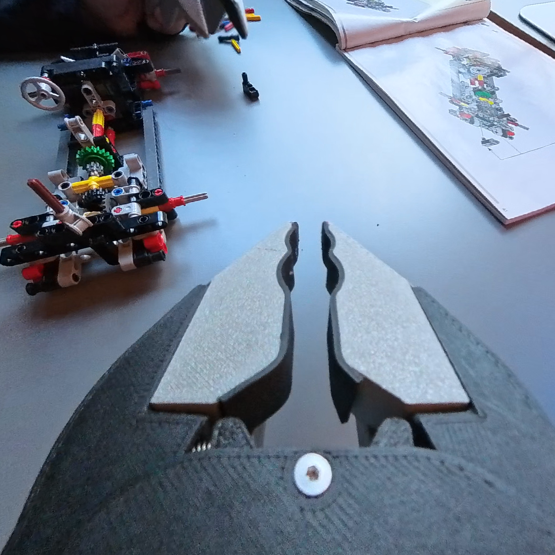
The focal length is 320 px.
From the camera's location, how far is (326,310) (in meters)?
0.19

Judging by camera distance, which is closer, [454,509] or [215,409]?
[454,509]

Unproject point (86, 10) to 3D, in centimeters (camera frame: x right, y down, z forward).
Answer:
(-19.8, -28.4, 34.0)

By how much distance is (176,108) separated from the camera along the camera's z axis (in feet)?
0.97

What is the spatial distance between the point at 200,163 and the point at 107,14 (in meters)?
0.23

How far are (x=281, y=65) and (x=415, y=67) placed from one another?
137mm

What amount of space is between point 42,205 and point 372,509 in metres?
0.28

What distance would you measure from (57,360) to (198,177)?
0.15 m

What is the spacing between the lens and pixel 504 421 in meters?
0.06

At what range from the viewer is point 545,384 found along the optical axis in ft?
0.50

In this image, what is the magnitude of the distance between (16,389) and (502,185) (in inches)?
12.70

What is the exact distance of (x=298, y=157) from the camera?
0.25 m

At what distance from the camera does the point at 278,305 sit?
8.9 centimetres

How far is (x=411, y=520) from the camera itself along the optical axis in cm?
4.6

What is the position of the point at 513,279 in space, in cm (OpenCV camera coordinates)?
(14.6, 0.0, 18.2)

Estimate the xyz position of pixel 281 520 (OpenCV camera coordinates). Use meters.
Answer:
(0.001, 0.034, 0.048)

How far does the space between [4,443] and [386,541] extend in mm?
193

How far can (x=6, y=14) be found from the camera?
0.34 metres

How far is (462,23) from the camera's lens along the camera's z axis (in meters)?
0.33
